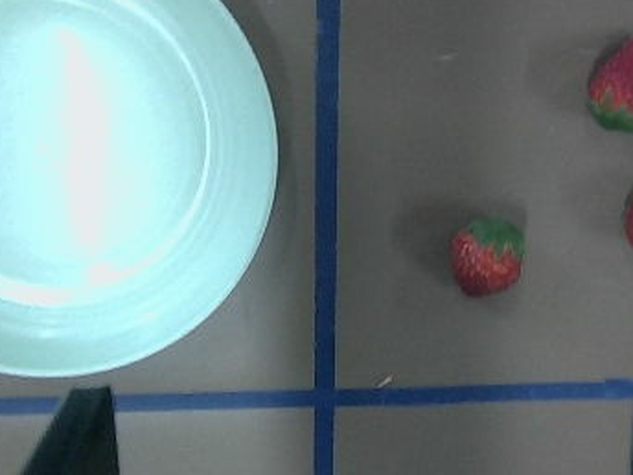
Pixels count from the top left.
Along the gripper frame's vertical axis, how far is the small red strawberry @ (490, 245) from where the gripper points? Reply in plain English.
In the end effector's frame, the vertical correction needed to align with the small red strawberry @ (490, 245) is 1.1 inches down.

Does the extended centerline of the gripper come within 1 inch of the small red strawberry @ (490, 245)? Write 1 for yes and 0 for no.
0

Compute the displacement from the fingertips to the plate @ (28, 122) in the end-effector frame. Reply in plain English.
I'd say 5.3 inches left, 1.0 inches up and 8.2 inches forward.

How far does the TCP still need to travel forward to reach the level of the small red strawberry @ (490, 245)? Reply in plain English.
8.2 inches.

